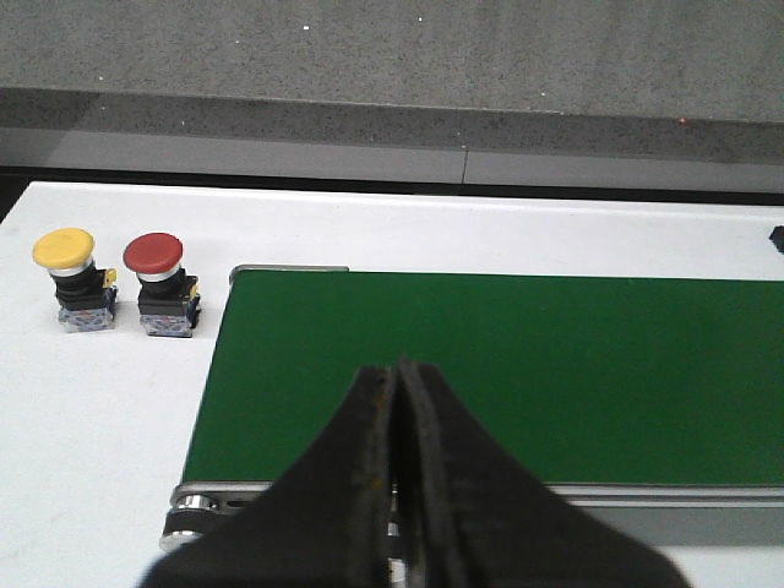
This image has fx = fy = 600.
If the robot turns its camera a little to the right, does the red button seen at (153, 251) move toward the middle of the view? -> no
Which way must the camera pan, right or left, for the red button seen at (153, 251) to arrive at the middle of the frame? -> left
